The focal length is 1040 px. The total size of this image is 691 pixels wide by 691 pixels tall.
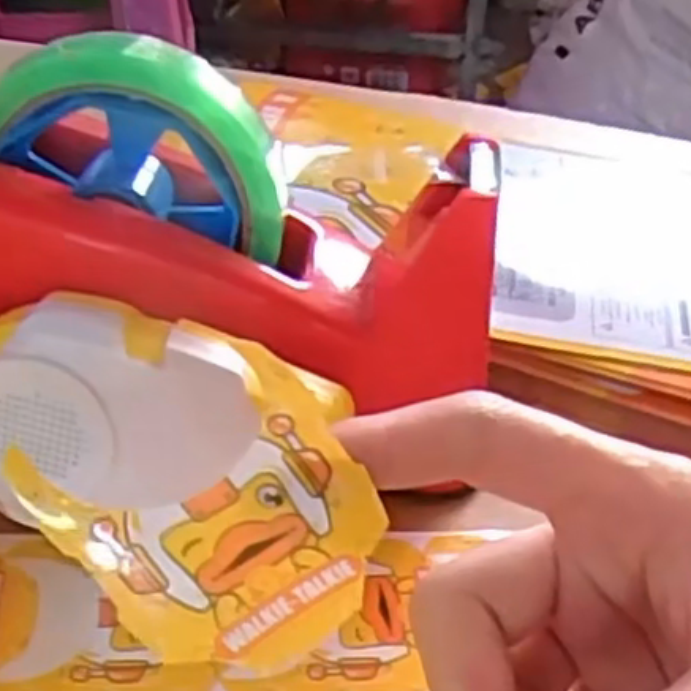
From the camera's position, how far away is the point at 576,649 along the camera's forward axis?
8.74 inches

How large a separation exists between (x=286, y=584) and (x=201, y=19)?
142.0 centimetres

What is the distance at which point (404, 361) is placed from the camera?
30.0 centimetres

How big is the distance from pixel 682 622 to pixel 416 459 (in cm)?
5.8

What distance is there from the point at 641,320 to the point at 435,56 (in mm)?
1231

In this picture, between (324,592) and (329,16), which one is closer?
(324,592)

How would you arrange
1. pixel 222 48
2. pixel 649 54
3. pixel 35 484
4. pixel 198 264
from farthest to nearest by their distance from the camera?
pixel 222 48 > pixel 649 54 > pixel 198 264 > pixel 35 484

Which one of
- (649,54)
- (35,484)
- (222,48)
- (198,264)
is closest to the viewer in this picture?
(35,484)

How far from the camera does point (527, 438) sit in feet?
0.672

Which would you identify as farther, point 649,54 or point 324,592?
point 649,54

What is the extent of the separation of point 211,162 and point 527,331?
0.134 m

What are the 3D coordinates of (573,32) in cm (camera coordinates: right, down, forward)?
(29.5, -40.6, 141.0)

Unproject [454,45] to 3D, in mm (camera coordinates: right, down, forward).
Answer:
(152, -421, 1511)

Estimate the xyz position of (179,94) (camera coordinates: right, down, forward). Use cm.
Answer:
(-4.5, -6.8, 28.5)

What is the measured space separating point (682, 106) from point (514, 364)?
116.6cm

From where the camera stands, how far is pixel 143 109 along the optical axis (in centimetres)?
28.9

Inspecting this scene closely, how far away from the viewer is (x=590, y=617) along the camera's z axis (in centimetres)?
21.7

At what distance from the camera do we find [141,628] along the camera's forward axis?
198 mm

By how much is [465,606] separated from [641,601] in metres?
0.036

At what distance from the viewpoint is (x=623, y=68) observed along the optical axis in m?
1.405

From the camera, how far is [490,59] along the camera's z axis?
1.690 metres

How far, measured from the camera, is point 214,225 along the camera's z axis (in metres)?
0.316

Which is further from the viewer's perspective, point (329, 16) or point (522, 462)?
point (329, 16)
